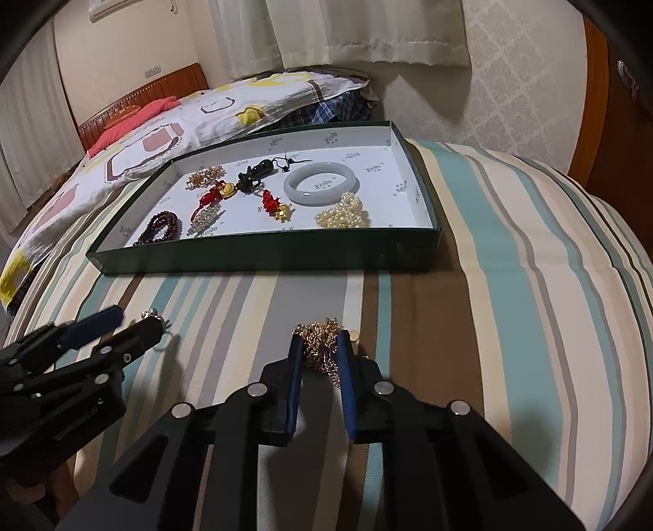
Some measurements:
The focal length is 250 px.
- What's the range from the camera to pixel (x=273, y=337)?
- 13.7 cm
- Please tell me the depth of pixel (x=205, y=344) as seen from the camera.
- 13.9 cm
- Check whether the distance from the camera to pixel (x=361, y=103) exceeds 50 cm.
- yes
